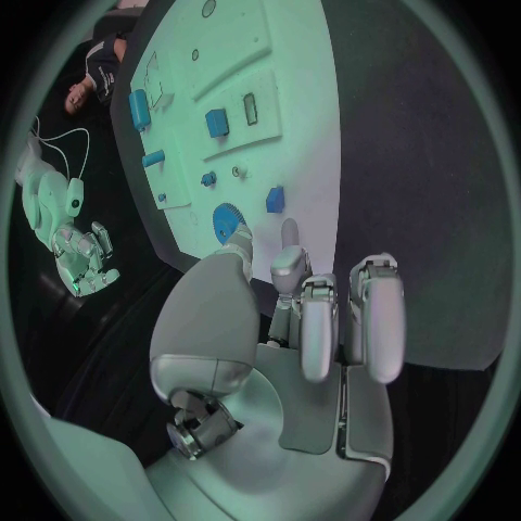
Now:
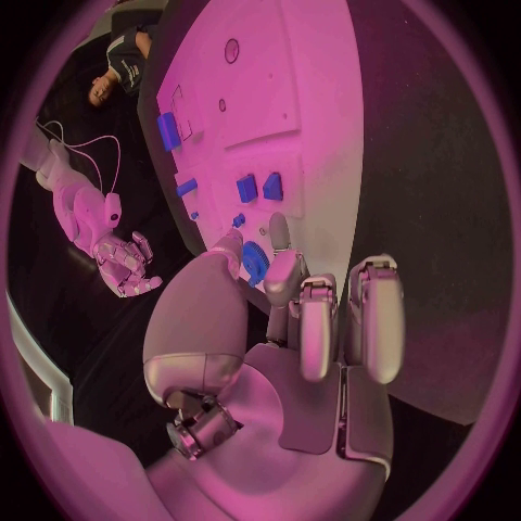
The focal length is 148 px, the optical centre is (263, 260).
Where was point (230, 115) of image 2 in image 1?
[202, 61]
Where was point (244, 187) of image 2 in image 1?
[214, 118]
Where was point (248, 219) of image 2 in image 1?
[219, 174]
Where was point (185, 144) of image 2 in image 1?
[154, 116]
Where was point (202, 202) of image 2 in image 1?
[170, 178]
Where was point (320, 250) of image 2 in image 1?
[305, 172]
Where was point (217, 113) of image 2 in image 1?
[189, 65]
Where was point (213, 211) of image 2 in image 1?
[181, 183]
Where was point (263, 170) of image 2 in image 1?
[234, 99]
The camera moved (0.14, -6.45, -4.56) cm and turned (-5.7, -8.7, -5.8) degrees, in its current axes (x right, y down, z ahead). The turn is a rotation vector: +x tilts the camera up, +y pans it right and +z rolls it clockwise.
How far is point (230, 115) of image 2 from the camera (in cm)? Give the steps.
In image 1: (202, 61)
Lens distortion: too large to triangulate
Depth ≈ 13.2 cm
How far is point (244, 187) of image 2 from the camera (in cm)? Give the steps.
In image 1: (214, 118)
Lens distortion: too large to triangulate
Depth ≈ 15.2 cm
